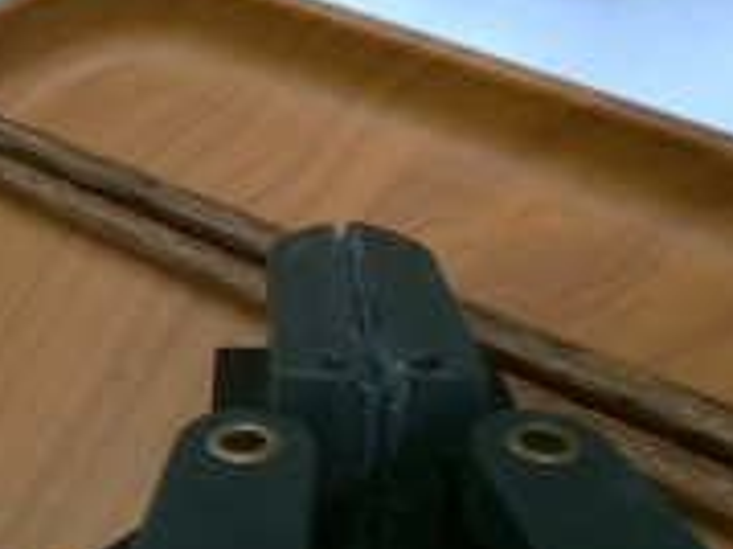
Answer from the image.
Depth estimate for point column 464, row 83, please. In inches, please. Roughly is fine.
5 in.

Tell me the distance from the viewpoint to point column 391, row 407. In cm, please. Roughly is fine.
8 cm.

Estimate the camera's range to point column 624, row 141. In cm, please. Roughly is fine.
12 cm.

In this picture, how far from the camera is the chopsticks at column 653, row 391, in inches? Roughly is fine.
4 in.

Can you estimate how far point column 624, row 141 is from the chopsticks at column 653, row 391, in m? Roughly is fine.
0.03 m.

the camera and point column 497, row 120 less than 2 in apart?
No.

